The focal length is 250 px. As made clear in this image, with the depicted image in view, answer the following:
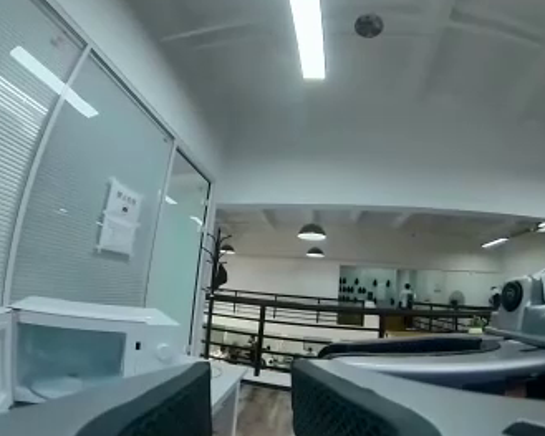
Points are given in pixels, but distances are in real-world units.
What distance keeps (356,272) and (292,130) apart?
9.006 feet

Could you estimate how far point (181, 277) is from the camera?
2256 millimetres

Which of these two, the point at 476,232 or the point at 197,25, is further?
the point at 476,232

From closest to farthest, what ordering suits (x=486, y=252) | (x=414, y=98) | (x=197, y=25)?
(x=197, y=25) < (x=414, y=98) < (x=486, y=252)

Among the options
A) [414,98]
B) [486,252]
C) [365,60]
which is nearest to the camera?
[365,60]

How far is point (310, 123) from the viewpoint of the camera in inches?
118.62

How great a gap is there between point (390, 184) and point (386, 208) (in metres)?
0.264

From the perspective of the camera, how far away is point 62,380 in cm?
47.1

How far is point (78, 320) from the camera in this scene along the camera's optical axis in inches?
18.09

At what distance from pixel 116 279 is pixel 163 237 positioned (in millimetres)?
607

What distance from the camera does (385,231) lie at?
4413 millimetres

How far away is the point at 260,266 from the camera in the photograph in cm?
444.6

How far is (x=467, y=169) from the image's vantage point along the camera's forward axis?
2.523 m

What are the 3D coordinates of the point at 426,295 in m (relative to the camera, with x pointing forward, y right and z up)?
(4.113, 2.862, -1.387)

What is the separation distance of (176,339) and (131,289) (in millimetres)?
1239

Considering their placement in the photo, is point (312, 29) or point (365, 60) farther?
point (365, 60)

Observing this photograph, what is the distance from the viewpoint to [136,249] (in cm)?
160.9

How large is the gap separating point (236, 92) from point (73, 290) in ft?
8.842

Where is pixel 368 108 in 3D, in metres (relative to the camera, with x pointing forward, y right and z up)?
(2.933, 1.199, 1.367)

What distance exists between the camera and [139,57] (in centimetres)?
152.7

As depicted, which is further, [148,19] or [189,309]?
[189,309]

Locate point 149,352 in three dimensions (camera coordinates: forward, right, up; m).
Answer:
(0.535, -0.309, -0.340)

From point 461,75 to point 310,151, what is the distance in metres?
1.966
